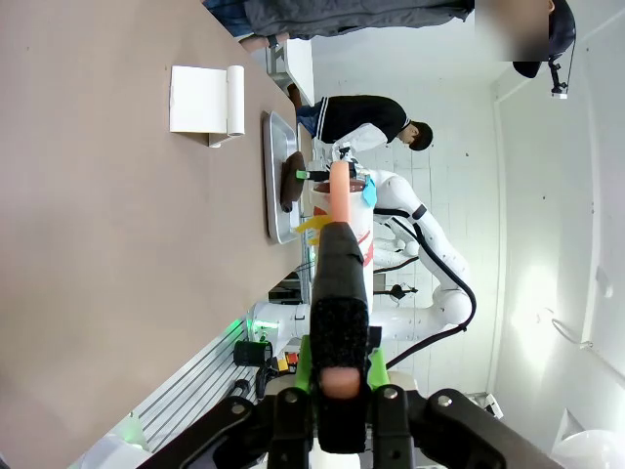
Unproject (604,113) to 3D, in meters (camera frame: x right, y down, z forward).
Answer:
(1.764, -0.762, 1.516)

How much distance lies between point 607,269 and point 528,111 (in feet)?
5.252

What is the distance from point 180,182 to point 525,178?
3.220 m

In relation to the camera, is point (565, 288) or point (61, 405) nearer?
point (61, 405)

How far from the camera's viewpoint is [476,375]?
371.0 centimetres

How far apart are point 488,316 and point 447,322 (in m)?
3.101

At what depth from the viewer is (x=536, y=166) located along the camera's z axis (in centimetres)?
257.9

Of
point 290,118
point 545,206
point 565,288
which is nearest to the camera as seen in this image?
point 290,118

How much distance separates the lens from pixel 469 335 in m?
3.670

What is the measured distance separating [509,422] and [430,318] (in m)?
3.086

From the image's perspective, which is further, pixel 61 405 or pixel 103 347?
pixel 103 347

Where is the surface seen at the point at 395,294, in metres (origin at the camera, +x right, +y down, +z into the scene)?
(0.615, 0.402, 2.554)

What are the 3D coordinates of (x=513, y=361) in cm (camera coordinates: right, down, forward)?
(207.2, 125.0, 312.1)

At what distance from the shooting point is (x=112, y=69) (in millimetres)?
326

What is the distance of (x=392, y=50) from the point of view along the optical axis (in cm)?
295.0

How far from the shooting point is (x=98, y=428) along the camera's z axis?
0.284 metres

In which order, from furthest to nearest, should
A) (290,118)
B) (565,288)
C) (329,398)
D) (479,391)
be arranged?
1. (479,391)
2. (565,288)
3. (290,118)
4. (329,398)

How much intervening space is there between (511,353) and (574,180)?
200.7 cm

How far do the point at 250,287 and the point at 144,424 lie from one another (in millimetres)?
376

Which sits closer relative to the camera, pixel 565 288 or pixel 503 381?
pixel 565 288

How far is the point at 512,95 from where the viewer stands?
2.862 meters

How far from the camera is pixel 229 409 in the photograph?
0.320ft

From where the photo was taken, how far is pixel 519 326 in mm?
3025
